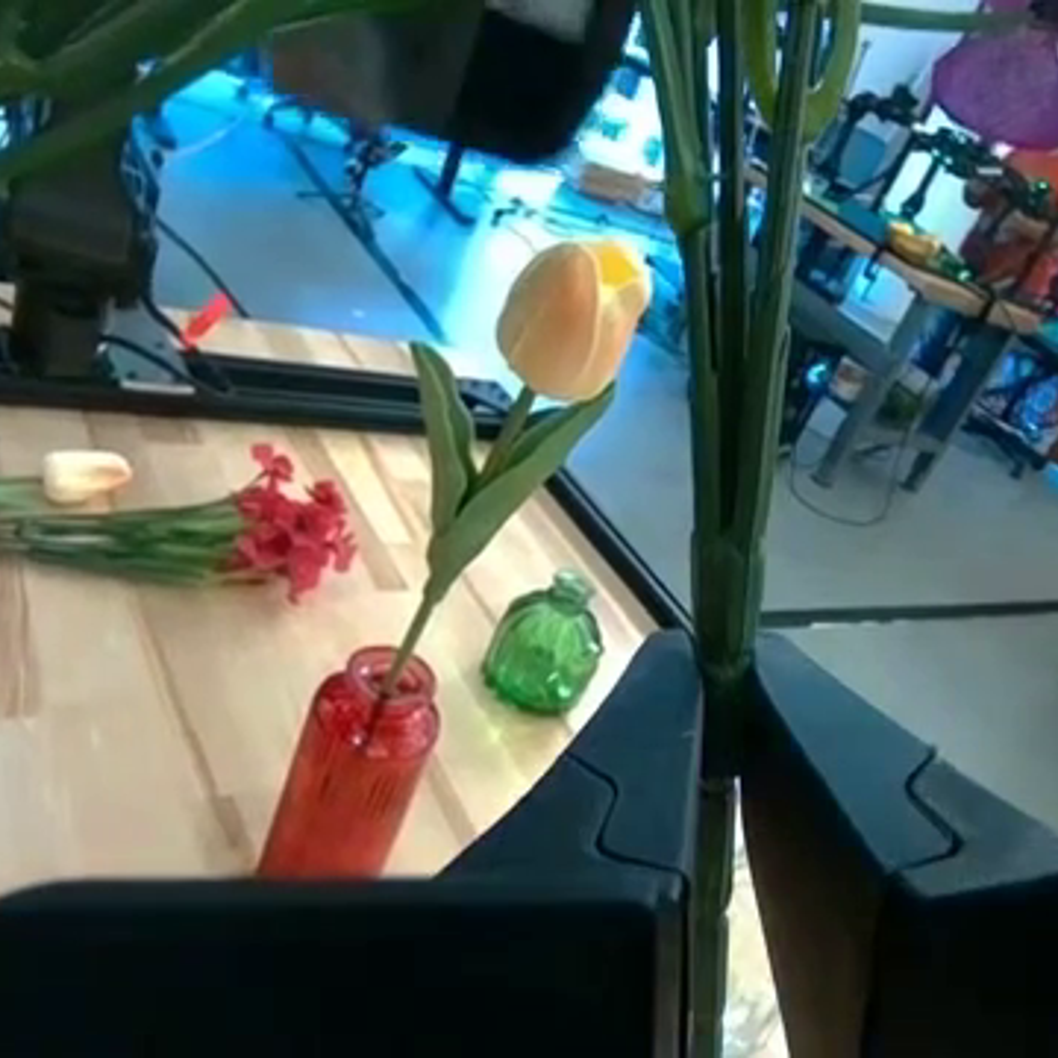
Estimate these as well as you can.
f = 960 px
For my lab report, what is the width of the cream tulip at [580, 289]?
(A) 1.6 centimetres
(B) 0.8 centimetres
(C) 3.2 centimetres

(C) 3.2 centimetres

Which has the larger depth value, the cream tulip at [580, 289] or the long leaf at [445, 412]?
(A) the cream tulip
(B) the long leaf

(B) the long leaf

What's the spatial distance between the red vase at [365, 745] and the long leaf at [445, 412]?
(A) 15.9 centimetres
(B) 4.9 centimetres
(C) 8.8 centimetres
(D) 28.6 centimetres

(A) 15.9 centimetres

